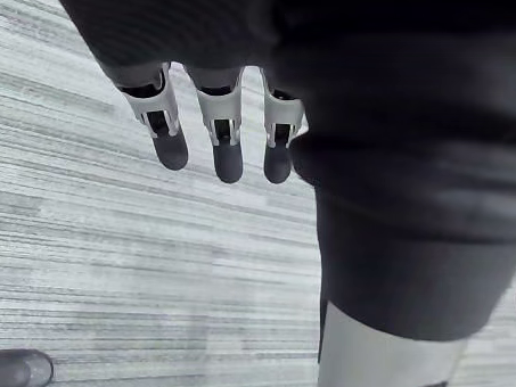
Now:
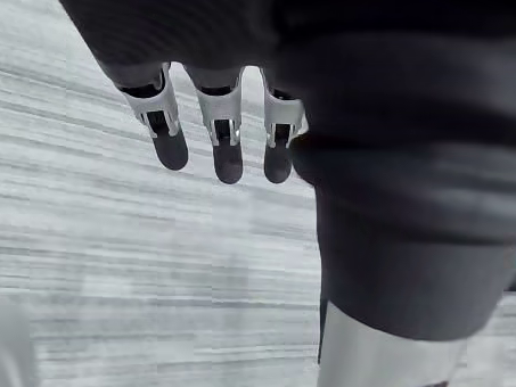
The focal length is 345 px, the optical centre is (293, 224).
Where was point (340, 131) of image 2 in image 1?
on the gripper
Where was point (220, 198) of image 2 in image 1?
hidden
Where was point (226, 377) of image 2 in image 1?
out of view
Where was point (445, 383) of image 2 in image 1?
on the gripper
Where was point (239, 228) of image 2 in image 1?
hidden
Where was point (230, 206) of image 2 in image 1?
hidden
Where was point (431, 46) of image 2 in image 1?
on the gripper
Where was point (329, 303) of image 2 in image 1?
on the gripper
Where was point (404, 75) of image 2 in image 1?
on the gripper
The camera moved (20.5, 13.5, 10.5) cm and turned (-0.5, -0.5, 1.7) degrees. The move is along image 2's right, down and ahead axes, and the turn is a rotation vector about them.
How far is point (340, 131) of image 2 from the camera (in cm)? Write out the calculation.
Match in image 1: it moves with the camera, so can't triangulate
Depth by eye ≈ 6.4 cm
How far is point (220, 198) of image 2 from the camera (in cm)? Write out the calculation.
Match in image 1: hidden, so can't triangulate
Depth by eye ≈ 66.6 cm
